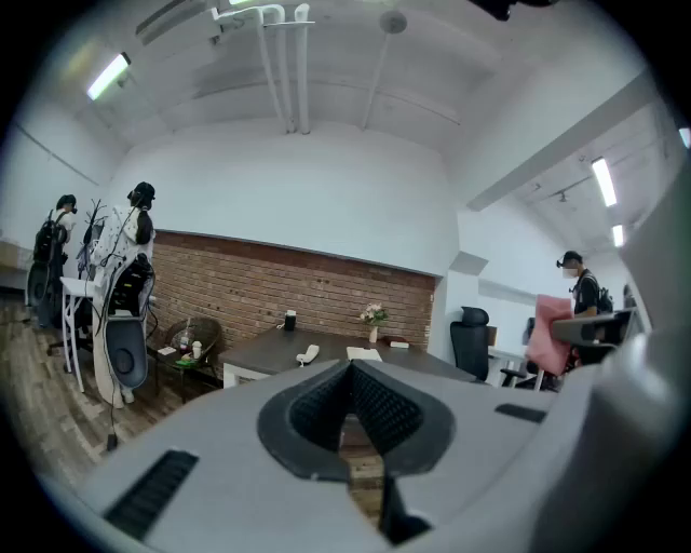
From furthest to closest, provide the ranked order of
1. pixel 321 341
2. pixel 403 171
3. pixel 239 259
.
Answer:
pixel 403 171 → pixel 239 259 → pixel 321 341

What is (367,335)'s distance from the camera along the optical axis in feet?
4.590

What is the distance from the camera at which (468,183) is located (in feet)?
4.153

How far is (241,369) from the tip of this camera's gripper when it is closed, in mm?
671

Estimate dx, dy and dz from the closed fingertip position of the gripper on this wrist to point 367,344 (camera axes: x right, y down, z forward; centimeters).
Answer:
(13.6, 46.0, 108.1)

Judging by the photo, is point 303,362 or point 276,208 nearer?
point 303,362

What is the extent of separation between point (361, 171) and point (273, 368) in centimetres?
172.7

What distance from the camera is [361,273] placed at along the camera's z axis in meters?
1.464

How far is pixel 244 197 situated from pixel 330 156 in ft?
3.099

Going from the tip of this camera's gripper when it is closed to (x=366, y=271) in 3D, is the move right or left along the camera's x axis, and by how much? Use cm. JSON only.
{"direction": "right", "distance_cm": 15.3}

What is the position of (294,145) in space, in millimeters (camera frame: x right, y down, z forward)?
(-584, -1413, 1404)

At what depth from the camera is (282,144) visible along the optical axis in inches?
54.70

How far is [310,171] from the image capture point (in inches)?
54.36

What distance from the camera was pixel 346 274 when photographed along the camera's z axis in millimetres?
1445

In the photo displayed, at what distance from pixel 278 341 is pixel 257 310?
0.582 m

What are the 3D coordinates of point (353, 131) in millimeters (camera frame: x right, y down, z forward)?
(55, -1719, 1526)

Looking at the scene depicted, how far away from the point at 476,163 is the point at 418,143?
87.9 cm

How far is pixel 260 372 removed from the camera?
52.0 cm

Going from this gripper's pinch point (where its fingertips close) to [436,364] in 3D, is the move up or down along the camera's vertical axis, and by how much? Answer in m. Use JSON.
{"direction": "down", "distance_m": 0.467}

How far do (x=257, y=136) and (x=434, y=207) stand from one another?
2.145 meters

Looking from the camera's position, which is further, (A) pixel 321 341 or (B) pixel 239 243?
(B) pixel 239 243

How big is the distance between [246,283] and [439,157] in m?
2.667

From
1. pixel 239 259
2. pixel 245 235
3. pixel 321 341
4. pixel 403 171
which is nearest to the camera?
pixel 321 341

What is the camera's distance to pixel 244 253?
1347 millimetres

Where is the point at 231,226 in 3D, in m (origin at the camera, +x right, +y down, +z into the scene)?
(-1.040, -0.454, 1.223)

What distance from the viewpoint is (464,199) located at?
132.3 cm

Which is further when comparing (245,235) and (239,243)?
(239,243)
